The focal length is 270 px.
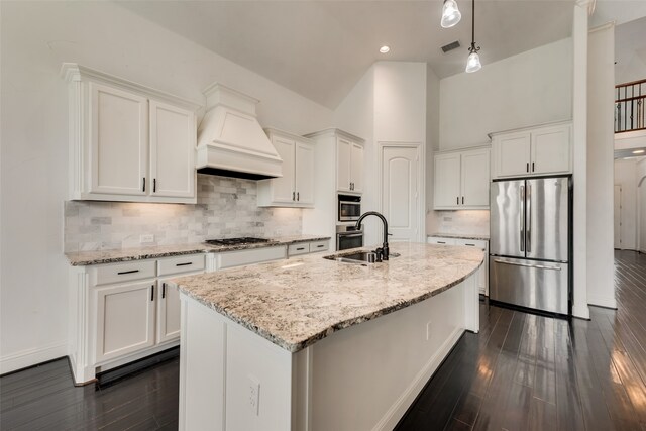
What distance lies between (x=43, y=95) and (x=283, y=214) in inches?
109

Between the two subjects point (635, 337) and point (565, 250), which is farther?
point (565, 250)

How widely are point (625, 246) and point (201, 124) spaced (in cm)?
1253

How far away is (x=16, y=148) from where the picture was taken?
2.17 meters

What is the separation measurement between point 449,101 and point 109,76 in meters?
5.10

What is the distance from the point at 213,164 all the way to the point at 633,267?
863 cm

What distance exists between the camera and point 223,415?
111 centimetres

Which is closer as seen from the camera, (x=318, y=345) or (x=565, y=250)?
(x=318, y=345)

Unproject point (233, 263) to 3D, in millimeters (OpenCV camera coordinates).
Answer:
(-925, 502, 2797)

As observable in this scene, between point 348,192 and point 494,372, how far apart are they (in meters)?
2.83

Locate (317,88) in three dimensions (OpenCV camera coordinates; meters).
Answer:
(-0.09, -2.13, 4.53)

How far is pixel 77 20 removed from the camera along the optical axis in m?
2.42

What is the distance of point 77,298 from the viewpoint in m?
2.06

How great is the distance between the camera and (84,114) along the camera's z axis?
84.8 inches

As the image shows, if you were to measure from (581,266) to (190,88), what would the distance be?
5232mm

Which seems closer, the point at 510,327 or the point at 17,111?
the point at 17,111

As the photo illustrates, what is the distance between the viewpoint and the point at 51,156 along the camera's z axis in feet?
7.61

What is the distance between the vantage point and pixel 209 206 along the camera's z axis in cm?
331

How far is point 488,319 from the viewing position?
3.24m

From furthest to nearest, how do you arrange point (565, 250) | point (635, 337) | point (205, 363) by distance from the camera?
point (565, 250) > point (635, 337) > point (205, 363)

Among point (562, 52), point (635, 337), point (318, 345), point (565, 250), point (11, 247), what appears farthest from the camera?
point (562, 52)

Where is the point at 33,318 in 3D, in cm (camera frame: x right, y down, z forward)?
(-241, 86, 225)

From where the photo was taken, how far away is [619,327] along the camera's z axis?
117 inches
